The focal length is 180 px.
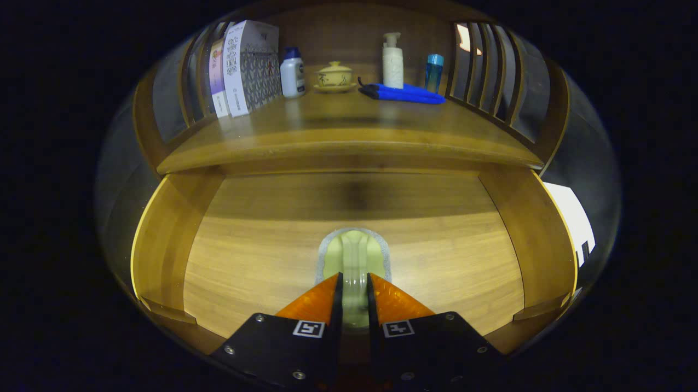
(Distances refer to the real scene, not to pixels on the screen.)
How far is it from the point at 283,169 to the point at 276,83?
23.0 cm

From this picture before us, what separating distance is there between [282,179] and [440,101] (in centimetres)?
32.6

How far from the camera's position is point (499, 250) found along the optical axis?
0.577ft

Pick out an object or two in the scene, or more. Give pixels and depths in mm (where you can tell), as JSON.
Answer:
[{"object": "blue cap", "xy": [292, 53]}, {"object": "countertop", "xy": [349, 130], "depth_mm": 152}, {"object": "open drawer", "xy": [261, 256], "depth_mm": 188}, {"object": "lidded ceramic bowl", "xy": [334, 75], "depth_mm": 249}, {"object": "pump bottle", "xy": [392, 62]}, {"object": "blue folded umbrella", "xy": [404, 93], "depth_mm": 246}]

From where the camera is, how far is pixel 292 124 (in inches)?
6.79

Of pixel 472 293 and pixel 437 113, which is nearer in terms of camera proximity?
pixel 472 293

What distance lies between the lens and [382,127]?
16.0 centimetres

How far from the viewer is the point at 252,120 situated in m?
0.199

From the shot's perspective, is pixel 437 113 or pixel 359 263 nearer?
pixel 359 263

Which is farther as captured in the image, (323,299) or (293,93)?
(293,93)

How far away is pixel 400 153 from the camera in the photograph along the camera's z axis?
13.9cm

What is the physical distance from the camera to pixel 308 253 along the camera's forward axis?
0.632 ft

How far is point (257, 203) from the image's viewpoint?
25.0 cm

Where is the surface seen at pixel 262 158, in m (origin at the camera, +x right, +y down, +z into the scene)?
(-0.075, -0.038, 0.140)

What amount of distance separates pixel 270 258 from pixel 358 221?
4.83 inches

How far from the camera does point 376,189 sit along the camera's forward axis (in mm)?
265

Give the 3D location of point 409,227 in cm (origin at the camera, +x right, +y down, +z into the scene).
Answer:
(7.7, 4.6, 21.5)

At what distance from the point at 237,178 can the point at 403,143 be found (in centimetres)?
30.6
